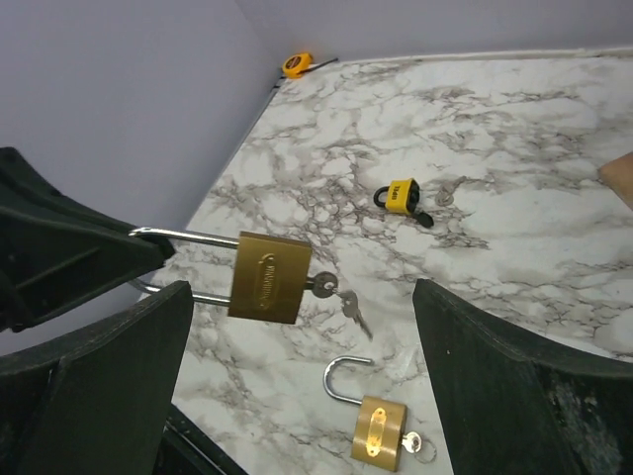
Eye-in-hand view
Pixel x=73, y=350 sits 3.3 inches from the camera.
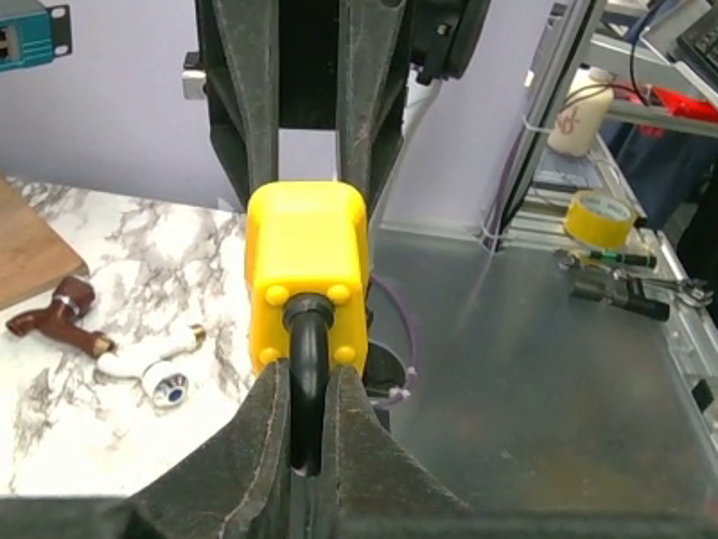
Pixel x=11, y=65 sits 21.8 inches from the camera.
